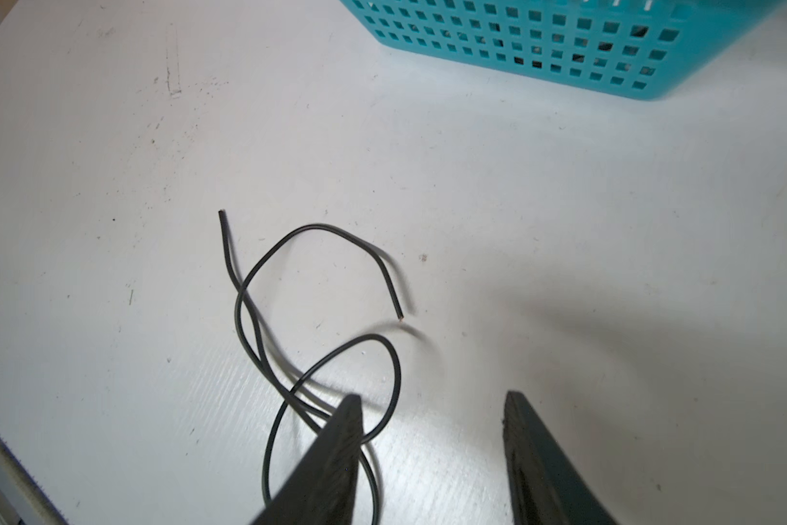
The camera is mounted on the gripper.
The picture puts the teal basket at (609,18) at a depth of 5 inches.
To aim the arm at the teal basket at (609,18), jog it 3 inches to the right and 4 inches up.
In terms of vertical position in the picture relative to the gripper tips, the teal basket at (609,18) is further up.
